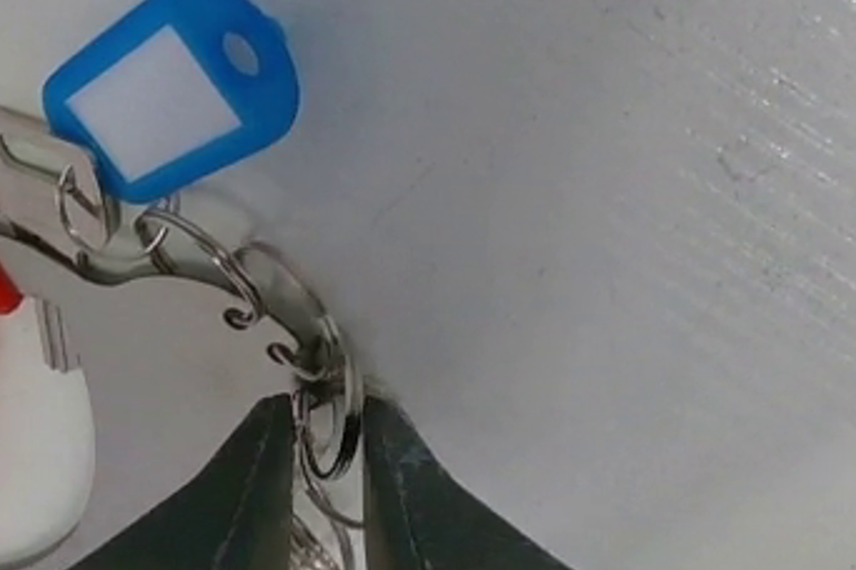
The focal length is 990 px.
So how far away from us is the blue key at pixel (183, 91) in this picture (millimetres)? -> about 117 mm
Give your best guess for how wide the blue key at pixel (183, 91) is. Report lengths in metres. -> about 0.021 m
